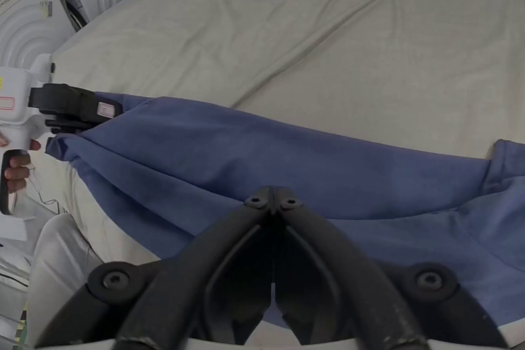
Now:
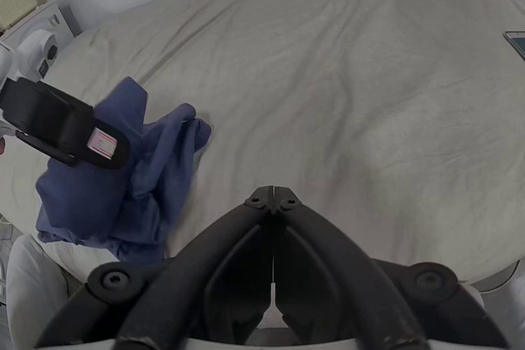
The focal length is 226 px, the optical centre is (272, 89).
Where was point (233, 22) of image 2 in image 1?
[403, 10]
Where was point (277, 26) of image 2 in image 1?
[462, 35]
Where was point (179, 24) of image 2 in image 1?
out of view
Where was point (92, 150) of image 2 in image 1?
moved
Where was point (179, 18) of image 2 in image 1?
out of view
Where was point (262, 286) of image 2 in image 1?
on the gripper
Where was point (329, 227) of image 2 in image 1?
on the gripper
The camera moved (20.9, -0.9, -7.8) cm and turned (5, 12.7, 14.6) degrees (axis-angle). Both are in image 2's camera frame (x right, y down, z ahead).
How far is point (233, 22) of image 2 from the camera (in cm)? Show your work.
In image 1: (403, 10)
Lens distortion: too large to triangulate
Depth ≈ 49.7 cm
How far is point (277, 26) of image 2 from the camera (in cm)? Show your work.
In image 1: (462, 35)
Lens distortion: too large to triangulate
Depth ≈ 43.3 cm
